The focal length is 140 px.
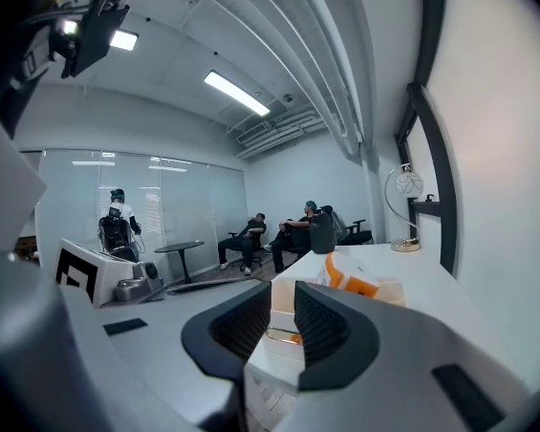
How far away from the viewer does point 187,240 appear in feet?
8.92

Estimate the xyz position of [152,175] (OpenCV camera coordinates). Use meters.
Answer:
(-2.209, -0.736, 2.268)

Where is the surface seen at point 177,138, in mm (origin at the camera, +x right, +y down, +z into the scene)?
(-2002, -1631, 2593)

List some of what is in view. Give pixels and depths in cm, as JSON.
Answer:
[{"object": "holder", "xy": [287, 320], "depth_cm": 18.5}, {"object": "tissue pack", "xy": [355, 272], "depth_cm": 16.6}]

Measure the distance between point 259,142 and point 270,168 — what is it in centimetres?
72.6

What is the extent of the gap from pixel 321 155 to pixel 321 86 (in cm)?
139.9

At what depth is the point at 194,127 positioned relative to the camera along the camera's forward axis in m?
2.89

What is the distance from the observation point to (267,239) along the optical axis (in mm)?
3792

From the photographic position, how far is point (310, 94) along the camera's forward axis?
991 millimetres

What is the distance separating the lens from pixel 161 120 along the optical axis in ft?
7.52

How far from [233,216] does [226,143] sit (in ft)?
6.45

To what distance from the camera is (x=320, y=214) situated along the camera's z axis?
2.463 feet

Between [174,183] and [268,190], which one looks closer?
[174,183]

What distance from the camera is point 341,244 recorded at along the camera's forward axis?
2.31 metres

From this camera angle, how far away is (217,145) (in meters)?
3.38

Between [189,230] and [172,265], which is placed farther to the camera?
[189,230]

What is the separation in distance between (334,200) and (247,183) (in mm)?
2455
